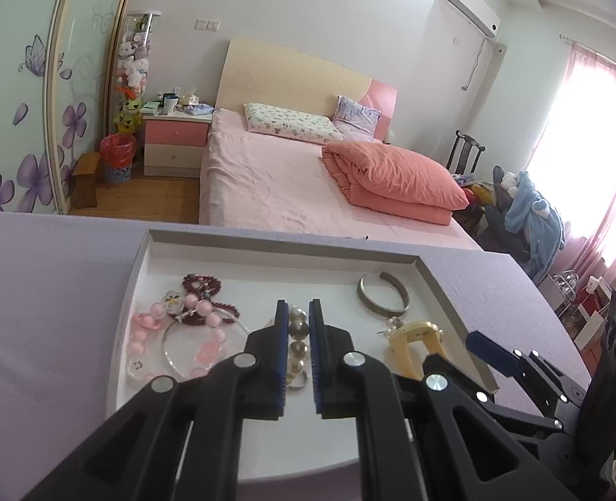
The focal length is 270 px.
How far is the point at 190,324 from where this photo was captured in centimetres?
20.0

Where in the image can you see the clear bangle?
(186, 359)

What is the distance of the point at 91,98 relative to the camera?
1.10m

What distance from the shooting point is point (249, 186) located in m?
1.02

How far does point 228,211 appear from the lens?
853 mm

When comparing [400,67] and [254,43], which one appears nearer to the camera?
[254,43]

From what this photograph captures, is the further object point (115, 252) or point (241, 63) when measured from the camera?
point (241, 63)

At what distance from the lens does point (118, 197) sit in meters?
1.33

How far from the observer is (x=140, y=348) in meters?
0.16

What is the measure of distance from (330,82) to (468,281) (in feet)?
6.45

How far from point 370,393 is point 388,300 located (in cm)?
25.2

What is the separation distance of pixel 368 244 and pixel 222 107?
182.8cm

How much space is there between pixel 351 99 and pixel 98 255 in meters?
2.21

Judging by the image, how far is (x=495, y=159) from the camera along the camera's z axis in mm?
2176

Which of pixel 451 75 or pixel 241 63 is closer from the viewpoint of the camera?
pixel 241 63

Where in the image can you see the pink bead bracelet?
(147, 333)

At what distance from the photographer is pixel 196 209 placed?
1.49 metres

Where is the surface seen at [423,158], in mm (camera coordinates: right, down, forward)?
(633, -495, 1305)

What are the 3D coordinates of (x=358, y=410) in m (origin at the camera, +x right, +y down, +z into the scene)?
(0.015, 0.045, 0.065)
